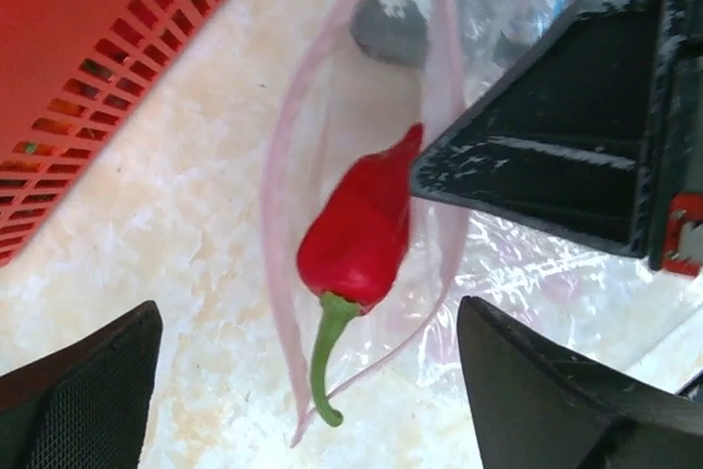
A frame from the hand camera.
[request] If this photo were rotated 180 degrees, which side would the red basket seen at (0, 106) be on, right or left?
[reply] right
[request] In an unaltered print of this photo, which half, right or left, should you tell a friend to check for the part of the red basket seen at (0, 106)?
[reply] left
